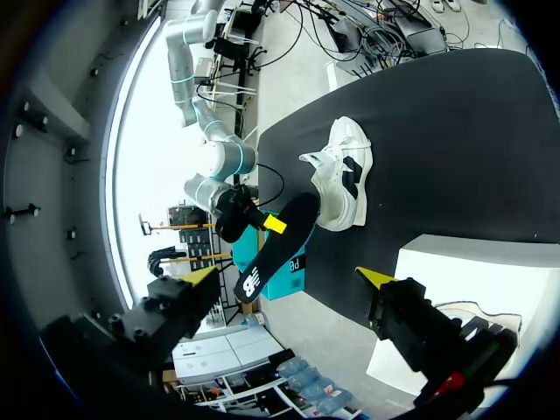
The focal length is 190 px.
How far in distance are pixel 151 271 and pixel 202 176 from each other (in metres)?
2.355

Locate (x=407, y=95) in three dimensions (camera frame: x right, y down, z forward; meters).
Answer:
(0.272, -0.244, 0.296)

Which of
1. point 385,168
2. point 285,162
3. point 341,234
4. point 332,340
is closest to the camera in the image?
point 385,168

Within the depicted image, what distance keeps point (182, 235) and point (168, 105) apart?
239.1 centimetres

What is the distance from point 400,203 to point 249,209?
335mm

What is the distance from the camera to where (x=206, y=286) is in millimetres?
86

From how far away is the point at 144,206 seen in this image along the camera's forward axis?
7.998ft

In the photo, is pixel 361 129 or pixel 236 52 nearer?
pixel 361 129

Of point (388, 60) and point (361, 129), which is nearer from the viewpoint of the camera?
point (361, 129)

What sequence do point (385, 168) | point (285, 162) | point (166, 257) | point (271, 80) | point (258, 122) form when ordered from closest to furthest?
point (385, 168) < point (285, 162) < point (166, 257) < point (271, 80) < point (258, 122)

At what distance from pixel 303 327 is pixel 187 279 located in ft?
8.100

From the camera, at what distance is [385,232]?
387 mm

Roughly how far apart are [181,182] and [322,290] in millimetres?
3037

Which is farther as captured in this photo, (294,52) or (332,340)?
(294,52)

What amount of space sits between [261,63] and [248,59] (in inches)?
11.91

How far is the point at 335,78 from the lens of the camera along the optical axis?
137.1 centimetres

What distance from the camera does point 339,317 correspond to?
1.474 meters

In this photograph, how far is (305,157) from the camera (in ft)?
1.187

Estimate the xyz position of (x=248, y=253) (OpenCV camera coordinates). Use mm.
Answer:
(-208, 267, 951)

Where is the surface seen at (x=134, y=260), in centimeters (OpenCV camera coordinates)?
(-272.1, 101.4, 232.9)

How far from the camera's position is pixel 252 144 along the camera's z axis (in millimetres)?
2950

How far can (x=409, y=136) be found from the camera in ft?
1.036

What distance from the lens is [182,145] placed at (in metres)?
2.773
